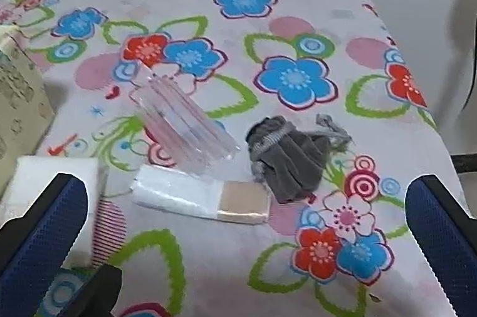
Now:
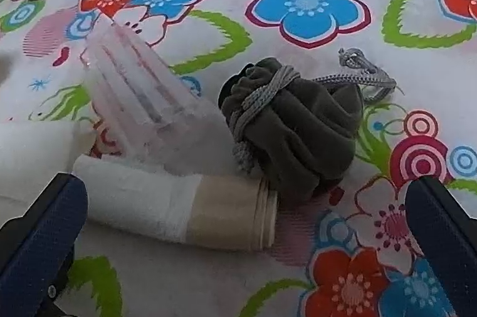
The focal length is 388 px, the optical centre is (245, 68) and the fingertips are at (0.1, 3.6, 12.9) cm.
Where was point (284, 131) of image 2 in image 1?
[285, 158]
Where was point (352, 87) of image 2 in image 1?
[325, 138]
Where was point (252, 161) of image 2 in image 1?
[263, 174]
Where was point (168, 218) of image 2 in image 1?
[205, 204]
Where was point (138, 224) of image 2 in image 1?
[186, 208]
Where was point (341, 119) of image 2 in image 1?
[317, 156]
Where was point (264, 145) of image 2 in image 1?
[273, 165]
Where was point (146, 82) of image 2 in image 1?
[193, 121]
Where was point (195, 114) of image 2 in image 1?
[227, 144]
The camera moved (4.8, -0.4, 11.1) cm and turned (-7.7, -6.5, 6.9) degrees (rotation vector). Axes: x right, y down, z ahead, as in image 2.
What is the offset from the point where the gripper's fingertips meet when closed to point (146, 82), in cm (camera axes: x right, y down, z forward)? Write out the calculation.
Match in image 1: (193, 121)
Lens distortion: small
Corrected for the turn = (193, 121) rotated by (7.7, 6.5, -6.9) degrees = (241, 72)
Disparity in x = 241 - 146 = 95 px
Pixels from centre = 241 - 245 = -4 px
Depth = (focal length * move right - pixels from centre * move ahead) / disparity = (388 * 4.8 - (-4) * 11.1) / 95 = (1862.4 - (-44.4)) / 95 = 1906.8 / 95 = 20.1 cm
Right of the camera = (x - centre x) * depth / focal length = (146 - 245) * 20.1 / 388 = -5.1 cm
Down from the camera = (y - centre y) * depth / focal length = (82 - 68) * 20.1 / 388 = 0.7 cm
From the fingertips = (right, down, depth) - fingertips = (-5.1, 0.7, 20.1) - (0.1, 3.6, 12.9) = (-5.2, -2.9, 7.2) cm
Would the fingertips close on that exact spot? no
